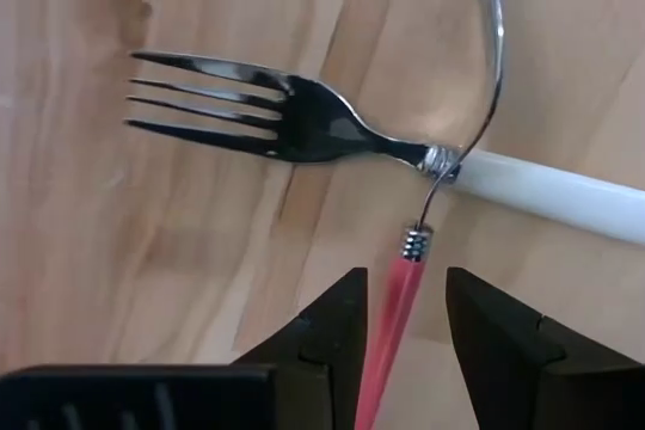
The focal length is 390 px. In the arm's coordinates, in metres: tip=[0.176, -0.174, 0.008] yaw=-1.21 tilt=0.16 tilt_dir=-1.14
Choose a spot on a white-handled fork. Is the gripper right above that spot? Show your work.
White-handled fork: at (553, 197)
Going straight down, the gripper lands at: (397, 256)
Error right in the image ≈ 0.053 m
Error up in the image ≈ 0.018 m
Image right, in the arm's axes = (cos(yaw), sin(yaw)) = (cos(-1.21), sin(-1.21)) = (0.353, -0.936)
Image up, in the arm's axes = (-sin(yaw), cos(yaw)) = (0.936, 0.353)
Move = error right × image right + error up × image up = 0.053 × (0.353, -0.936) + 0.018 × (0.936, 0.353) = (0.036, -0.043) m
New position = tip + move = (0.176, -0.174) + (0.036, -0.043) = (0.212, -0.217) m
Length of the move = √(0.036² + (-0.043)²) = 0.056 m
Lined up (within 0.02 m)? 0.056 ≥ 0.02, so no
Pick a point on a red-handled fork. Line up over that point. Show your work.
Red-handled fork: at (400, 300)
Going straight down, the gripper lands at: (397, 256)
Error right in the image ≈ 0.000 m
Error up in the image ≈ -0.016 m
Image right, in the arm's axes = (cos(yaw), sin(yaw)) = (cos(-1.21), sin(-1.21)) = (0.353, -0.936)
Image up, in the arm's axes = (-sin(yaw), cos(yaw)) = (0.936, 0.353)
Move = error right × image right + error up × image up = 0.000 × (0.353, -0.936) + (-0.016) × (0.936, 0.353) = (-0.015, -0.006) m
New position = tip + move = (0.176, -0.174) + (-0.015, -0.006) = (0.161, -0.180) m
Length of the move = √((-0.015)² + (-0.006)²) = 0.016 m
Already lined up (within 0.02 m)? 0.016 < 0.02, so yes
